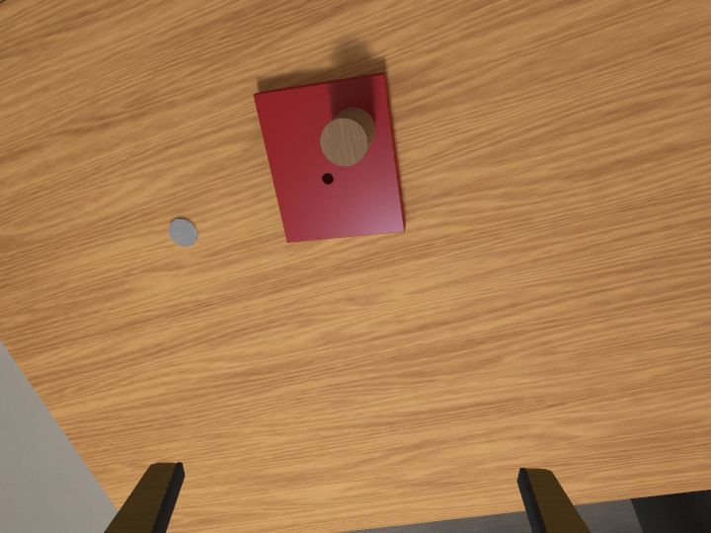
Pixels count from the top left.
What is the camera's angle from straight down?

27°.

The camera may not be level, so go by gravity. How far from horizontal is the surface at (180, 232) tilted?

0°.

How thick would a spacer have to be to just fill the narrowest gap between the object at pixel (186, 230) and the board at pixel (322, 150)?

73 millimeters.

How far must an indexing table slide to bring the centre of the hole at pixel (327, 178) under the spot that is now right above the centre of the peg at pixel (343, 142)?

38 millimeters.

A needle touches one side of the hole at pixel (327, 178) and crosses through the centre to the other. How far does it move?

8 millimeters.

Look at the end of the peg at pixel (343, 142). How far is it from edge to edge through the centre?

28 millimeters.

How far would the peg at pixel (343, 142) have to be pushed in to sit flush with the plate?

39 millimeters.

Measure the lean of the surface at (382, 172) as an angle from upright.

90°.

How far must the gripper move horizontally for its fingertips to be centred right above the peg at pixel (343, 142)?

56 millimeters.

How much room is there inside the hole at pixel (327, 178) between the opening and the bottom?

10 millimeters.

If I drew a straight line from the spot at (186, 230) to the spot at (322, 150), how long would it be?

150 millimeters.

